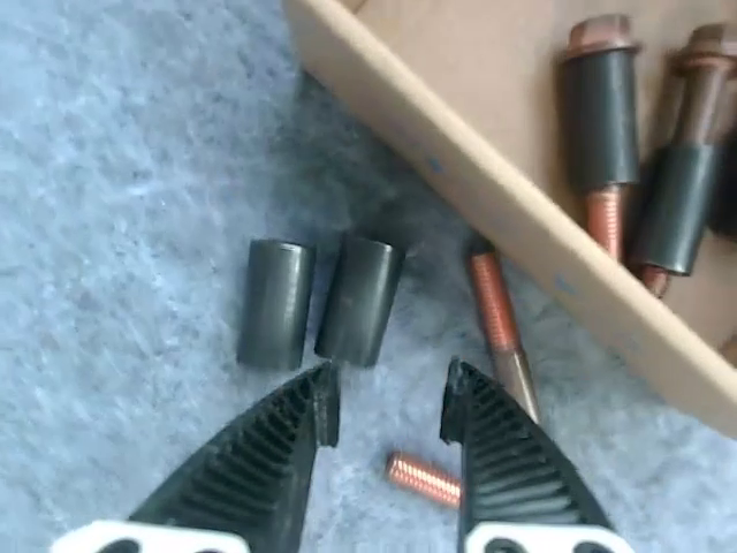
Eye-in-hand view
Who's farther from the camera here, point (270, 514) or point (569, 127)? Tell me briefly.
Looks like point (569, 127).
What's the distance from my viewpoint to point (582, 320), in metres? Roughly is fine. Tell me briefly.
It's 0.15 meters away.
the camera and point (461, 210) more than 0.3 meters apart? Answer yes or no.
no
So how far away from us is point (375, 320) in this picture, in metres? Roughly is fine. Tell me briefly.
Looks like 0.14 meters.
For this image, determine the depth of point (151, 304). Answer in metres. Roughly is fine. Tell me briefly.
I'd say 0.15 meters.
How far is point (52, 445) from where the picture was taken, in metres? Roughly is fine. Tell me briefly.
0.15 meters or so.
